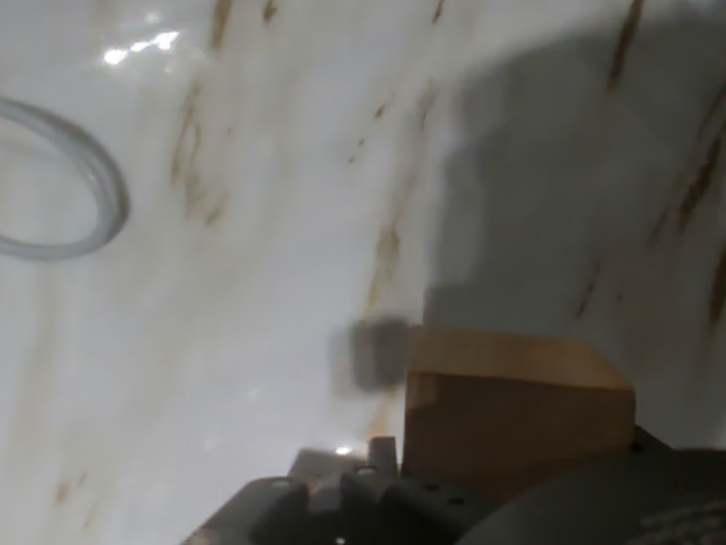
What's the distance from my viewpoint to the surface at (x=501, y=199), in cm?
35.7 cm

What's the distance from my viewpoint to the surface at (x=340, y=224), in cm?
35.6 cm

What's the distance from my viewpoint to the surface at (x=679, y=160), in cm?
35.9 cm

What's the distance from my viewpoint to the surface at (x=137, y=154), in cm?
36.2 cm

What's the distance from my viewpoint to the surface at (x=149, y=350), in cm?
34.8 cm

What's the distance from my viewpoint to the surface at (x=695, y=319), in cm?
34.7 cm

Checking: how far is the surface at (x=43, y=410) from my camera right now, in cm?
34.5 cm

